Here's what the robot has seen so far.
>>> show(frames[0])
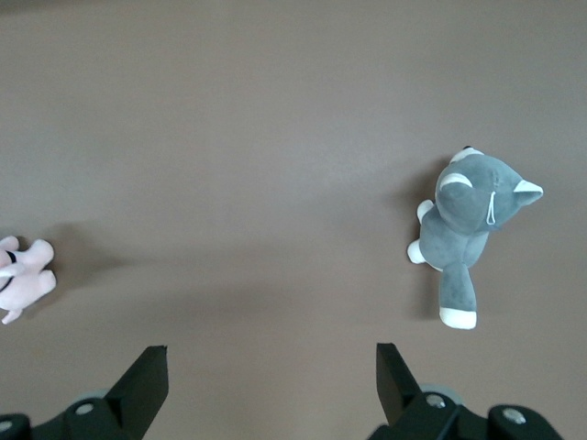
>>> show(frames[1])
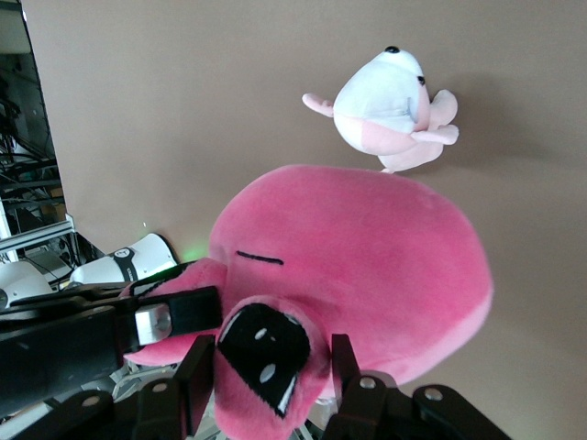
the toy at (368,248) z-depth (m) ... 0.157
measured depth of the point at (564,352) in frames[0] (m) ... 0.650
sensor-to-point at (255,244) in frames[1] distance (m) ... 0.172
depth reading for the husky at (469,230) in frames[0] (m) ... 0.511
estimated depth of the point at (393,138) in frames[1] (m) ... 0.372
